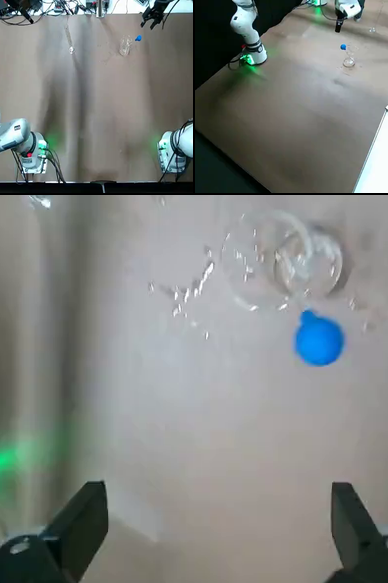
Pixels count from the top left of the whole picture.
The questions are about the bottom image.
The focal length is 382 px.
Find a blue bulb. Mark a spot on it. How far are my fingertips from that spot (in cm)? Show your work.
Where the fingertips would meet: pixel (222, 486), depth ≈ 15.6 cm
Blue bulb: pixel (319, 339), depth ≈ 24.9 cm
Ahead = object depth - fingertip depth = 24.9 - 15.6 = 9.3 cm
Right of the fingertips ≈ 5.9 cm
Down from the fingertips ≈ -6.4 cm
Distance = sqrt(ahead^2 + right^2 + down^2) = sqrt(9.3^2 + 5.9^2 + (-6.4)^2) = 12.7 cm
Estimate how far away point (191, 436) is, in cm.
57.8
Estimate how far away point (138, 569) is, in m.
0.685
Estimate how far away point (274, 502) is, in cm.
52.7
